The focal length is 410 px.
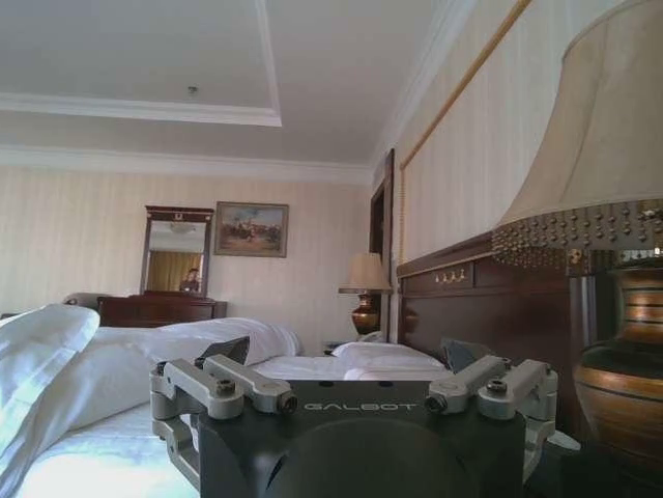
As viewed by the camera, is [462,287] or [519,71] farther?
[462,287]

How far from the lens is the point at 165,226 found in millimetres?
4462

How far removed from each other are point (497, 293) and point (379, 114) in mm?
2435

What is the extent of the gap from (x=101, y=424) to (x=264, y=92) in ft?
9.605

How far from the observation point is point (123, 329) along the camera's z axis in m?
1.585

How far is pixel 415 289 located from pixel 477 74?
1203mm

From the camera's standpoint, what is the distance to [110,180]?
453.0 centimetres

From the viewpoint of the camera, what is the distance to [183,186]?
14.995ft

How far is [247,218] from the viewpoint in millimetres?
4557

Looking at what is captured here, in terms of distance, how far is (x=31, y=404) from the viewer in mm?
856

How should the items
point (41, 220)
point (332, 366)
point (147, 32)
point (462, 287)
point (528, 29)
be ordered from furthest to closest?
point (41, 220), point (147, 32), point (332, 366), point (462, 287), point (528, 29)

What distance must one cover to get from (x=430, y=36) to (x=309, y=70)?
855 mm

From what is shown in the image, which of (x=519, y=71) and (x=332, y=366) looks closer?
(x=519, y=71)

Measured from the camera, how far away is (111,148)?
4.414 meters

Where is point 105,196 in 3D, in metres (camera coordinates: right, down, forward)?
(-2.484, -0.618, 4.503)

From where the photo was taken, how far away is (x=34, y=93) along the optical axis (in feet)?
11.466

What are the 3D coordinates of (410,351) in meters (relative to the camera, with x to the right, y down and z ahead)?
(0.436, 0.520, 2.130)

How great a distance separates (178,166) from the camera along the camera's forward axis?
15.067 ft

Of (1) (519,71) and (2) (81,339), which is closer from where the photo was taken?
(2) (81,339)

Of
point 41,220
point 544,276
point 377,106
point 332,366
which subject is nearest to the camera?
point 544,276

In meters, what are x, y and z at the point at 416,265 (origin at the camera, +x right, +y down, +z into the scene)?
(0.518, 0.076, 2.360)

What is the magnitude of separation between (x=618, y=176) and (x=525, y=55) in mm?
1147

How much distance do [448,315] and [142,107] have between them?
3.239m
